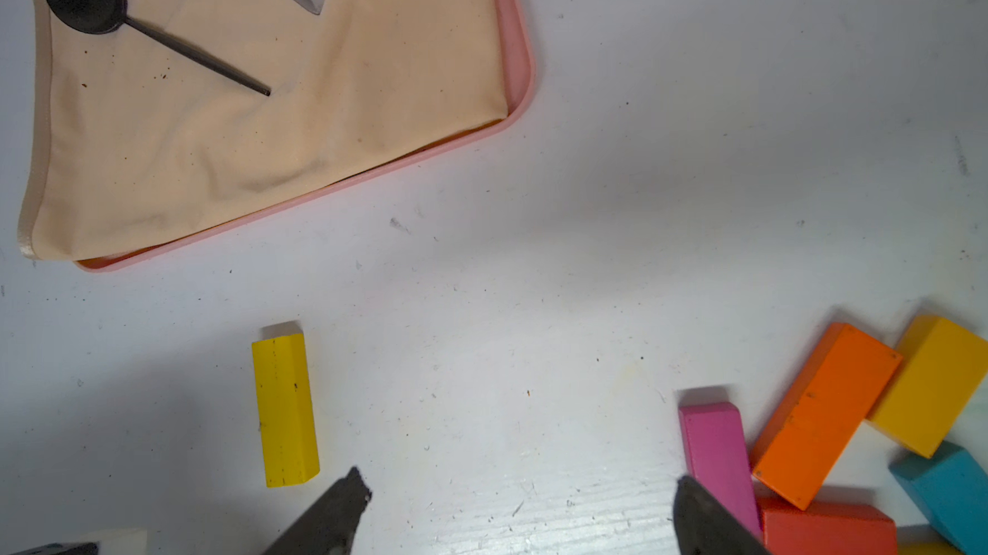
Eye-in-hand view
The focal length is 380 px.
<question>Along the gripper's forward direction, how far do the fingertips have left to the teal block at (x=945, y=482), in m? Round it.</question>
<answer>0.06 m</answer>
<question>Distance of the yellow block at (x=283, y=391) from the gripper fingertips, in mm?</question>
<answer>212 mm</answer>
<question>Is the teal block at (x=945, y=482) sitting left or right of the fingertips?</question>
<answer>Right</answer>
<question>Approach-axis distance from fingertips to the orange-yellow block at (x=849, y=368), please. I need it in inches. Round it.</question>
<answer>4 in</answer>
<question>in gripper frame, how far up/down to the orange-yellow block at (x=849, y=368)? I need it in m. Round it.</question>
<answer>0.03 m down</answer>
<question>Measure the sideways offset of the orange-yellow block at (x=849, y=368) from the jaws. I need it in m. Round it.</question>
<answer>0.17 m right</answer>
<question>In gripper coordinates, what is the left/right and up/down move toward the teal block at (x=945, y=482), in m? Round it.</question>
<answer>0.21 m right, 0.07 m down</answer>
